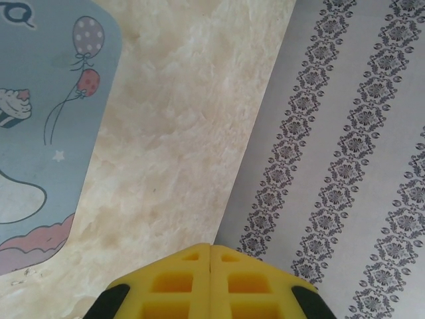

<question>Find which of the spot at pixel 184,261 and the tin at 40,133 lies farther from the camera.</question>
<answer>tin at 40,133</answer>
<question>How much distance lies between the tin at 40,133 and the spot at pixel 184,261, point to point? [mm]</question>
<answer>84</answer>
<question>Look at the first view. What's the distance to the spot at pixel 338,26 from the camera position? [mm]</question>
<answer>578</answer>
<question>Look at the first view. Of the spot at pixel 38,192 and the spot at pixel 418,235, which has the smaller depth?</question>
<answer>spot at pixel 38,192</answer>
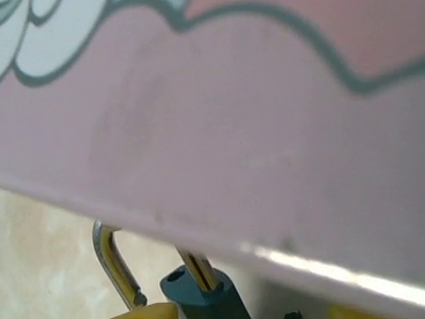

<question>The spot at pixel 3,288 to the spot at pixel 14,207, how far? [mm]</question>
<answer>38</answer>
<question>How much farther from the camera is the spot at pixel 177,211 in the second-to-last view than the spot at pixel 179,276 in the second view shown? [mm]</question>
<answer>303</answer>
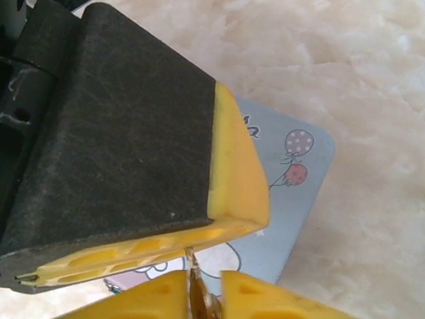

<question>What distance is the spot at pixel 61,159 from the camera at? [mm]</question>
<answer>63</answer>
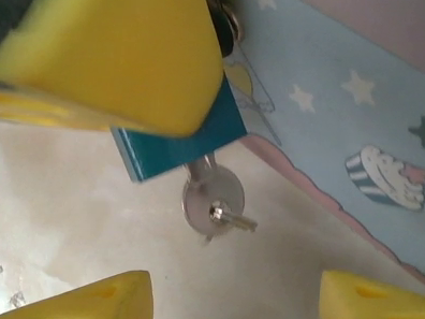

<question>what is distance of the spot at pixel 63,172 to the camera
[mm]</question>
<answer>164</answer>
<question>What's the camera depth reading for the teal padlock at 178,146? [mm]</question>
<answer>80</answer>
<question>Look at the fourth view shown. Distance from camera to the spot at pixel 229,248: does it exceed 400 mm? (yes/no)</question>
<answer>no</answer>
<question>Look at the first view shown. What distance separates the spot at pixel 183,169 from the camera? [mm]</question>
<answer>375</answer>
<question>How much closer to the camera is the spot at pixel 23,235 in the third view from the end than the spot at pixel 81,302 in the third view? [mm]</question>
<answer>43</answer>
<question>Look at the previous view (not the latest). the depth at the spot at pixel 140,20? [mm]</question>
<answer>366</answer>
